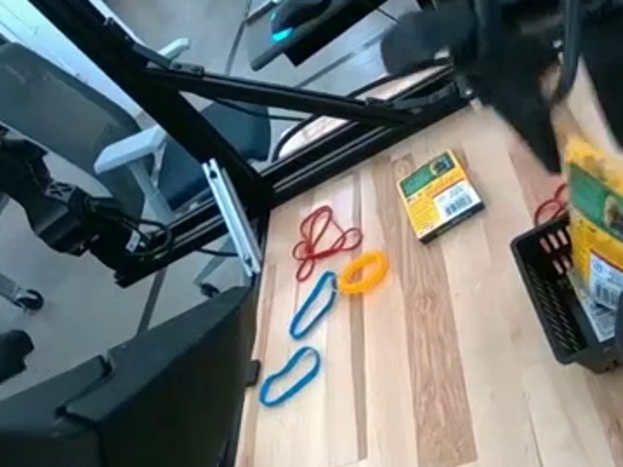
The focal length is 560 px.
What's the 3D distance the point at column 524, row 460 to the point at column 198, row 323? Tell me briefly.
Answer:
Somewhere around 34.2cm.
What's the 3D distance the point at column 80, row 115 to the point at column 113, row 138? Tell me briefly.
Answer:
Somewhere around 11.7cm.
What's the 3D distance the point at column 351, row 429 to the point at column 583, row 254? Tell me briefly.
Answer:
Somewhere around 23.5cm.
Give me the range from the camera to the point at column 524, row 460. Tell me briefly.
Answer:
36.0cm.
